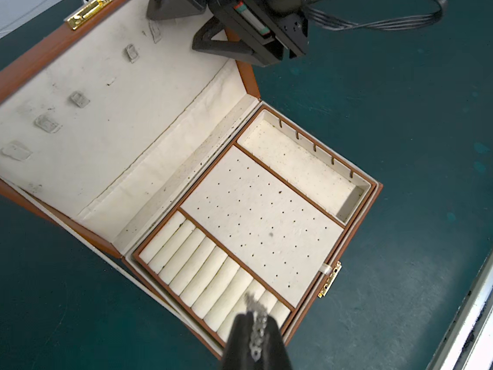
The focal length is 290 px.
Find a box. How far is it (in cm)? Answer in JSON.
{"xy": [126, 132], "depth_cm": 25.6}
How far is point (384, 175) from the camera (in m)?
0.39
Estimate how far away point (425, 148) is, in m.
0.40
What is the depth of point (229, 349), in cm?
7.7
